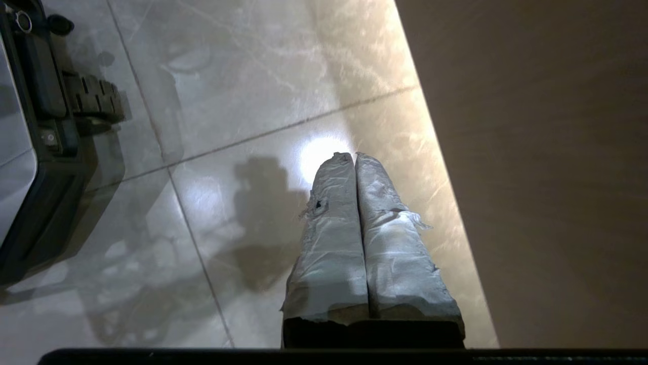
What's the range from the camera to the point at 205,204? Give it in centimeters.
~59.5 centimeters
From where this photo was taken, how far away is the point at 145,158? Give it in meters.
~0.582 meters
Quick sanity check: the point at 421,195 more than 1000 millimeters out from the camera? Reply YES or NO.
NO
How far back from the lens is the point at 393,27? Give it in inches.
~23.9 inches
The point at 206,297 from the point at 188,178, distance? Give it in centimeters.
~22.2 centimeters
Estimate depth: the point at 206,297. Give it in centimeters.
~60.3 centimeters
